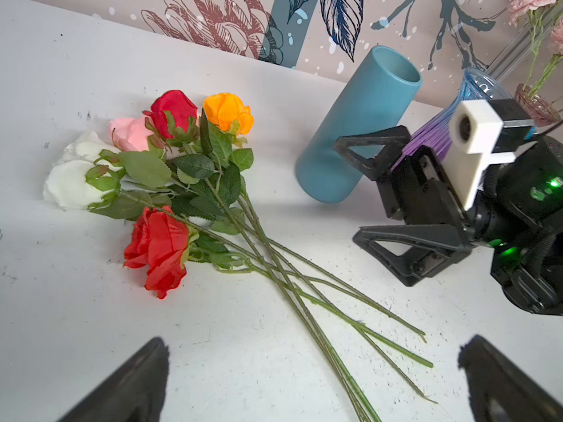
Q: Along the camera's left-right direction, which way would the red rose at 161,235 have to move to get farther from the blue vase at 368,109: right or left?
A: Left.
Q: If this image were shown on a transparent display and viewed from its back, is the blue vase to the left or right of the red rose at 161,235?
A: Left.
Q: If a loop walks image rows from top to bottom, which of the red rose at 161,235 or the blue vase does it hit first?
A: The blue vase.
